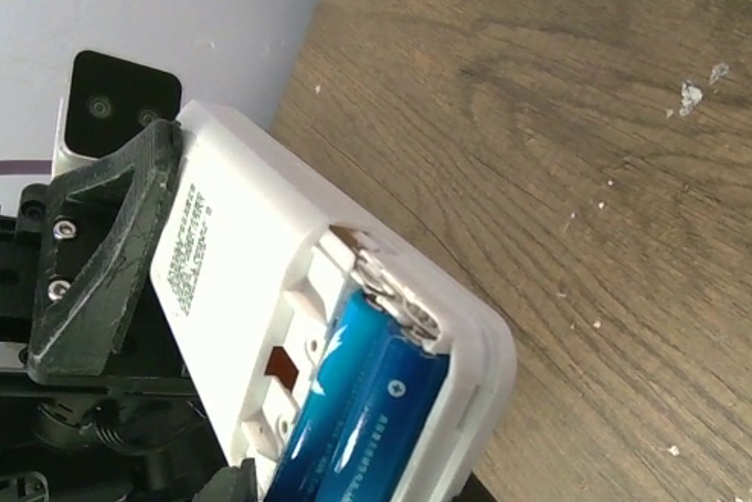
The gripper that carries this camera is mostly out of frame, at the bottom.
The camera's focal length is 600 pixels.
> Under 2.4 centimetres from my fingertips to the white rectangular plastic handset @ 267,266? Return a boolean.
False
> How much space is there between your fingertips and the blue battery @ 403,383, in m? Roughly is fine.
0.03
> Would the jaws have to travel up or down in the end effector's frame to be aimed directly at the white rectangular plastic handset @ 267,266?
up
